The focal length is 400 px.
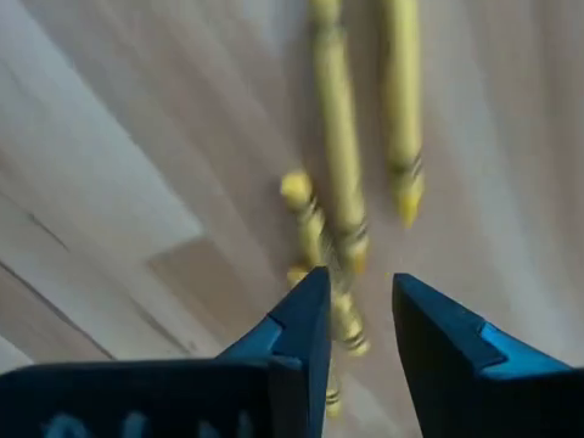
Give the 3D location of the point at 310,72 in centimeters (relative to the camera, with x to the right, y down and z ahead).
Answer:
(0.6, -4.1, 11.0)

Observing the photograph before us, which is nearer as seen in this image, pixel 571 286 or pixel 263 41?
pixel 263 41

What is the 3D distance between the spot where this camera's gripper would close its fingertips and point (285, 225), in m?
0.04

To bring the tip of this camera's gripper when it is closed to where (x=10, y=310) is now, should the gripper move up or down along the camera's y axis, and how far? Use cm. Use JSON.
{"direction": "down", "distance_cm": 2.3}

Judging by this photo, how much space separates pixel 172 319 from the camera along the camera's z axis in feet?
0.57

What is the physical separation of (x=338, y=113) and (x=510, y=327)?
10.7cm

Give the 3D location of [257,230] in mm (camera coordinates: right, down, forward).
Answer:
(-12, 4, 142)

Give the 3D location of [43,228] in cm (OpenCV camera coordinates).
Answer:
(-9.4, 0.3, 15.9)

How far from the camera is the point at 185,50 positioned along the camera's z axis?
11.4 cm

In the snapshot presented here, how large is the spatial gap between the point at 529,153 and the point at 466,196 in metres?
0.02

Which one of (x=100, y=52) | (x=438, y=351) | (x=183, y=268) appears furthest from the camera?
(x=183, y=268)

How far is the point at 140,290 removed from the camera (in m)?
0.17

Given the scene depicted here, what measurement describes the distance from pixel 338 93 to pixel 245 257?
71mm

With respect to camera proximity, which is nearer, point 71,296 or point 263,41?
point 263,41

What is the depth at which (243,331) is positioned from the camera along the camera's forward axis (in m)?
0.17

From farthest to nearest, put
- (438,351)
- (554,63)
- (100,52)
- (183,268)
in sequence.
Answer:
1. (183,268)
2. (100,52)
3. (554,63)
4. (438,351)

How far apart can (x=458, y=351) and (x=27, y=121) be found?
14.4 centimetres

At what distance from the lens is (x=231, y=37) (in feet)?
0.36

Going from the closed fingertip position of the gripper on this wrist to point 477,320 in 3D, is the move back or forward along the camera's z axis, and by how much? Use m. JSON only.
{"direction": "back", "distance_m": 0.034}

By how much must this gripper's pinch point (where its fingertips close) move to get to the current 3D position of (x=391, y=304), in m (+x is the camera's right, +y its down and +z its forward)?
(0.017, 0.014, 0.042)

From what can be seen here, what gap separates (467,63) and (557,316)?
0.10 metres

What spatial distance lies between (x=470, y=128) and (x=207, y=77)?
7.7 cm

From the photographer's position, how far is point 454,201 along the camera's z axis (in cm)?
12.2

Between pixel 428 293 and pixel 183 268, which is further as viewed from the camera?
pixel 183 268

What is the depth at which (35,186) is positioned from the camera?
15.0 centimetres

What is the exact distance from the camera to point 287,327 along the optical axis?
71mm

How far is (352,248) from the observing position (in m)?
0.14
